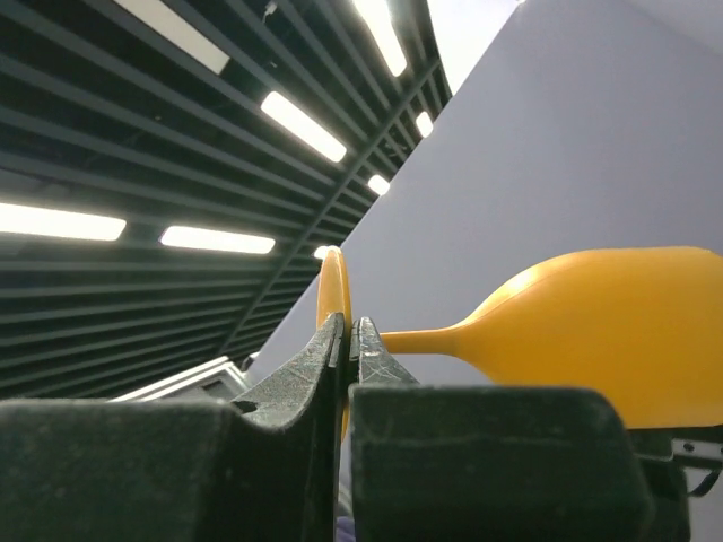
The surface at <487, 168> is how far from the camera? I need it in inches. ~31.9 in
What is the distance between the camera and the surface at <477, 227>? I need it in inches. ~32.4 in
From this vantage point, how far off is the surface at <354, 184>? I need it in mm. ~4072 mm
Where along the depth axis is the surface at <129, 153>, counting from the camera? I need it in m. ~1.904 m
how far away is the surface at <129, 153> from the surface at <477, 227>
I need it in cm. ~169.8 cm
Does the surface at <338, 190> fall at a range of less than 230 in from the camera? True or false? true
